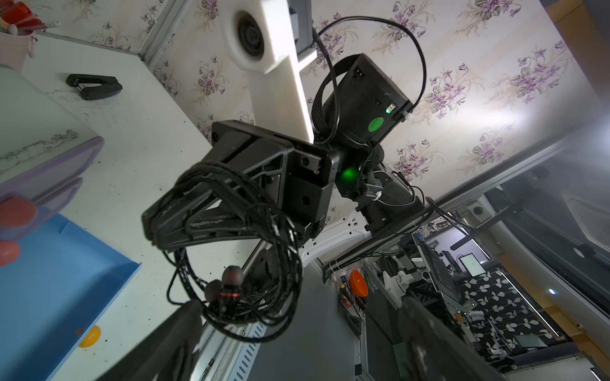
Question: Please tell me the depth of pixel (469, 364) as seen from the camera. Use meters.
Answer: 0.060 meters

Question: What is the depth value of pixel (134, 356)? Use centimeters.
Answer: 6.4 centimeters

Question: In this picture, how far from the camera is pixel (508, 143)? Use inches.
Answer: 25.2 inches

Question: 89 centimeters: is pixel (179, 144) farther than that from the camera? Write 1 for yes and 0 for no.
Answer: 0

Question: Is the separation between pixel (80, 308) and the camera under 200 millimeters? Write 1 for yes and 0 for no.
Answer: 0

